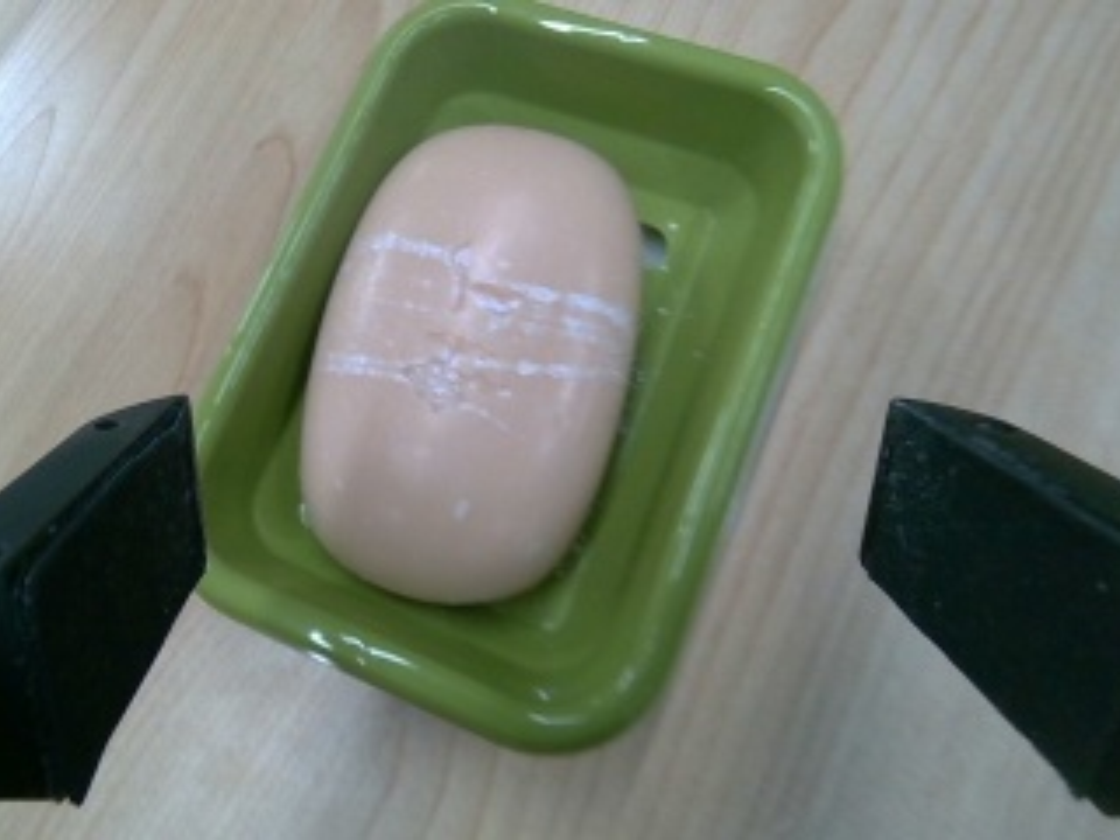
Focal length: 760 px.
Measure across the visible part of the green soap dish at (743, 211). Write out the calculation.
Actual size ≈ 9.2 cm
Edges: (268, 273), (749, 445)
Size in the image = √((749 − 268)² + (445 − 273)²) = 511 px
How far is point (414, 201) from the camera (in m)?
0.143
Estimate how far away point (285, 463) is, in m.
0.157
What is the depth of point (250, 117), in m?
0.195
